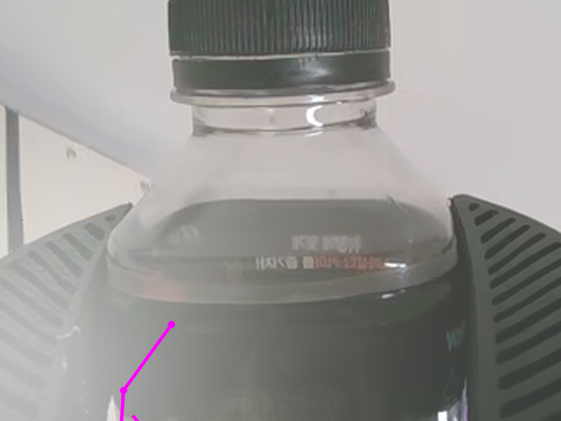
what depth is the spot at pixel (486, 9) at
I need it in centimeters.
Around 64 cm.
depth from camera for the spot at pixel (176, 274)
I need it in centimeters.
Around 10 cm.
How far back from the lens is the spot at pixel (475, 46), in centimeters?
Around 69 cm.
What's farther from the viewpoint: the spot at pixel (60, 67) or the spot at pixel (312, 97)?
The spot at pixel (60, 67).
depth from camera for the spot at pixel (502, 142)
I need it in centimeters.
Around 89 cm.
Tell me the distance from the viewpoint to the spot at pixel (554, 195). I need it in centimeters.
Around 106 cm.
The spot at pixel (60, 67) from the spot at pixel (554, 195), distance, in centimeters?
Around 75 cm.
